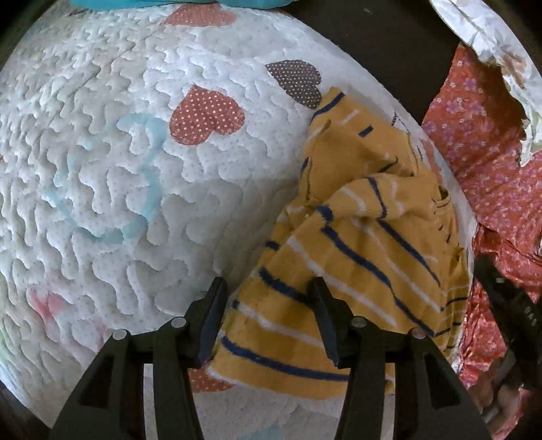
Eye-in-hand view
- What is the distance between the camera and the small mustard-yellow garment located at (x=358, y=244)? Use mm. No need to be exact. Leave out the unit.
= 140
- How far away does the white quilted mat located at (x=118, y=176) sit from the point where this was shot? Use mm. No need to be exact. Leave out the unit.
= 108
- distance the point at (x=327, y=116) and the point at (x=339, y=260)
Use mm. No need to be exact. Leave out the unit.
= 129
- what is distance of the point at (x=433, y=319) to the camera
Use mm. No need to be exact. Leave out the unit.
= 149
